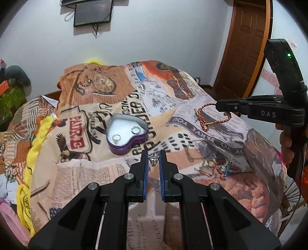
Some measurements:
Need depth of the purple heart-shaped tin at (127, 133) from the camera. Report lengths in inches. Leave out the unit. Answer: 10.4
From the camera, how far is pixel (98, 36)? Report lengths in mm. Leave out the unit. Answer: 899
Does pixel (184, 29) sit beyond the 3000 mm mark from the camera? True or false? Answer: false
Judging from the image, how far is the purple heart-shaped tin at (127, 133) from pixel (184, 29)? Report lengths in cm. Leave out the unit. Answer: 165.7
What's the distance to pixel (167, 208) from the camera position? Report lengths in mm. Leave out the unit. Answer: 132
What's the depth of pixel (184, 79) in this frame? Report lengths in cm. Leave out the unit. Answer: 64.7
